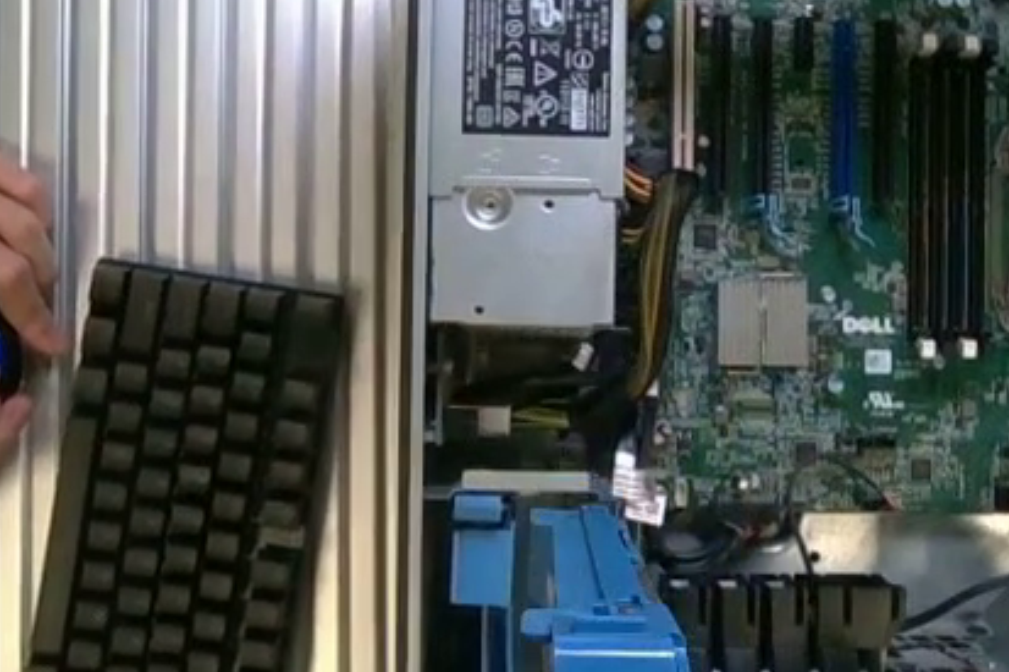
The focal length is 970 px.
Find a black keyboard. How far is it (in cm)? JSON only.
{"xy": [189, 465], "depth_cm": 45.3}
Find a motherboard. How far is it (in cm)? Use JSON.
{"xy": [961, 277], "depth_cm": 47.7}
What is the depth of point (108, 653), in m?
0.45
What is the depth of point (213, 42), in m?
0.49
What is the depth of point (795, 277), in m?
0.47
